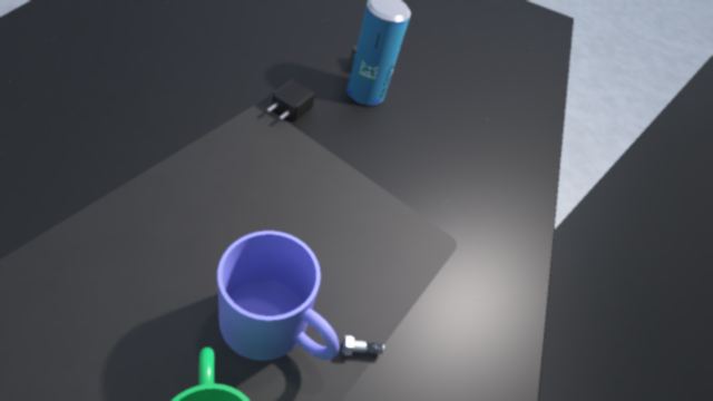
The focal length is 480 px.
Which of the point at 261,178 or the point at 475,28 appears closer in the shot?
the point at 261,178

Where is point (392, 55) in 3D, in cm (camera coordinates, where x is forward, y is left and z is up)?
(59.5, -4.5, 18.0)

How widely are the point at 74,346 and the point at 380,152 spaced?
14.99 inches

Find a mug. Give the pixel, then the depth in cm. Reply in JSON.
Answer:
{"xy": [271, 290], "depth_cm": 45.1}

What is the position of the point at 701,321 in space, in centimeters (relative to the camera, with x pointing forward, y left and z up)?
(66.9, -48.0, -16.8)

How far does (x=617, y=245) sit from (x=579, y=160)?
1213 mm

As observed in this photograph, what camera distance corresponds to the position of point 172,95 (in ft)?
1.939

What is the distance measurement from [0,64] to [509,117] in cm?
65.8

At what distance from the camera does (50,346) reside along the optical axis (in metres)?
0.386

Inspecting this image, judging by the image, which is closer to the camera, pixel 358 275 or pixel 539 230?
pixel 358 275

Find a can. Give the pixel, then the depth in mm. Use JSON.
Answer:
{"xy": [377, 50], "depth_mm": 584}

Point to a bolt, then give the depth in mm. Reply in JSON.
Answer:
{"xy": [360, 346], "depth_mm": 426}

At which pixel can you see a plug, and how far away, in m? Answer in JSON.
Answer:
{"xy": [292, 100], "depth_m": 0.590}

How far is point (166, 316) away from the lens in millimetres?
420

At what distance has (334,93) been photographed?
0.657 meters

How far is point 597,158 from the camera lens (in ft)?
6.957

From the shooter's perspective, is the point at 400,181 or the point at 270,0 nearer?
the point at 400,181

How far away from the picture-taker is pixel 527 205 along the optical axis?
0.598 meters

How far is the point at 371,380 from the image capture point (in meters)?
0.422

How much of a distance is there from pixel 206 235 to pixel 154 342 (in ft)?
0.375

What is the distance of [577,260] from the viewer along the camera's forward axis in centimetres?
114.2
